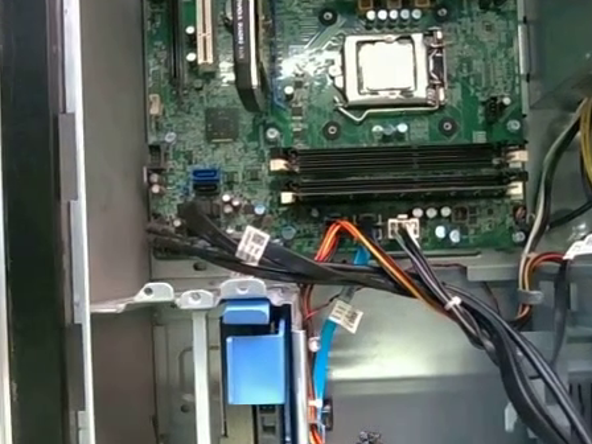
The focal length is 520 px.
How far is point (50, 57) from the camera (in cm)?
18.3
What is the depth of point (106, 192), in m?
0.259
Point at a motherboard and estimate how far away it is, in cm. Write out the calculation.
Pixel: (333, 78)
Opposite edges: (147, 96), (521, 96)
Size in pixels = 521 - 147 = 374 px
Physical size ≈ 24.3 cm
Depth = focal length * physical size / size in pixels = 520 * 24.3 / 374 = 33.8 cm
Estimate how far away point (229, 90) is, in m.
0.339
